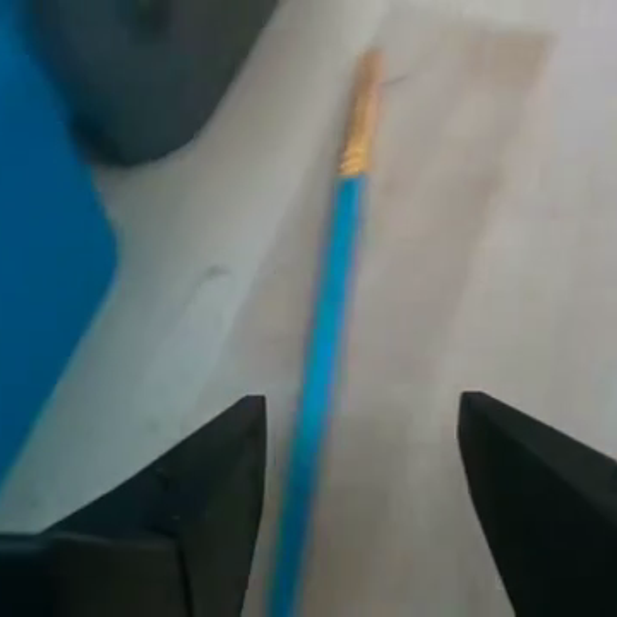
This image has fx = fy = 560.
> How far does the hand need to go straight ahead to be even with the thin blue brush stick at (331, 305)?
2.7cm.
